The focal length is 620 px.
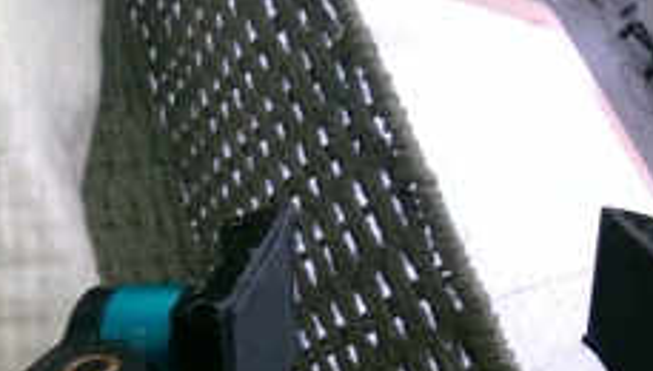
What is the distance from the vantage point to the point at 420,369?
15.8 cm

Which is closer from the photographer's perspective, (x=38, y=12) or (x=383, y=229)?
(x=383, y=229)

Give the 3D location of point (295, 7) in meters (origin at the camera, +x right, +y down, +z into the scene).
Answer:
(-0.009, -0.056, 0.199)

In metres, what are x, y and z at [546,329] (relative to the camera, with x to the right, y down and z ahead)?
(0.139, 0.091, 0.375)

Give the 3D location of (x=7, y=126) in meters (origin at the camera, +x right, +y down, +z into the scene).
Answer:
(-0.100, -0.018, 0.206)

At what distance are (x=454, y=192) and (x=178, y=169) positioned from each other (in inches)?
7.69

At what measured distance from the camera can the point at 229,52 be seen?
22.7cm

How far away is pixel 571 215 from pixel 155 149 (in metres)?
0.341

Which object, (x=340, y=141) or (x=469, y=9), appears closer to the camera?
(x=340, y=141)

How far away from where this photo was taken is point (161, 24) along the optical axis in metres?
0.263

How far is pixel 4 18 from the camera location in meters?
0.225

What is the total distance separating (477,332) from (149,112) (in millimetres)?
177

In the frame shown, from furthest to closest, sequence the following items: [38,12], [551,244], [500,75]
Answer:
1. [500,75]
2. [551,244]
3. [38,12]

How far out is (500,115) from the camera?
48.8 centimetres

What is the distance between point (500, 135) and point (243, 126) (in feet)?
0.983

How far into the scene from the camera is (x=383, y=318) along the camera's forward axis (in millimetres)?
169

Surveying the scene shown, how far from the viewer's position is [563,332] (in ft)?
1.262

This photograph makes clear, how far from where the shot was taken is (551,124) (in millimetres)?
542

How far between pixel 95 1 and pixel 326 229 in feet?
0.473

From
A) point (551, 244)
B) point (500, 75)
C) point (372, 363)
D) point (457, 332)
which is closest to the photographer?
point (457, 332)

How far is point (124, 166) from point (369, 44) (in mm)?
120

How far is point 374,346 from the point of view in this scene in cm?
17.1

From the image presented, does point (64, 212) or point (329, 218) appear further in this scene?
point (64, 212)
